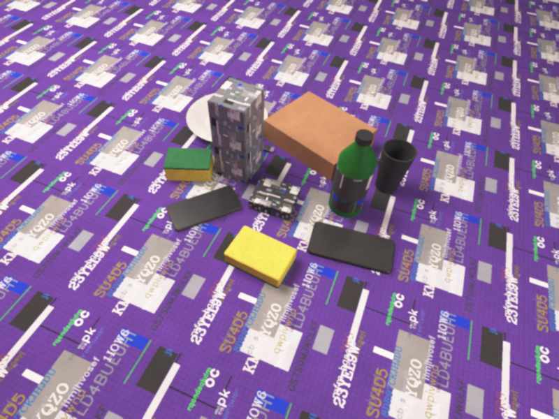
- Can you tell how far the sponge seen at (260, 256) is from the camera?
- 68.0cm.
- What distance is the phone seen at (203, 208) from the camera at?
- 77.2cm.
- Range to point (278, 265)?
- 67.1cm.
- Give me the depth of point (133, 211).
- 76.9cm.
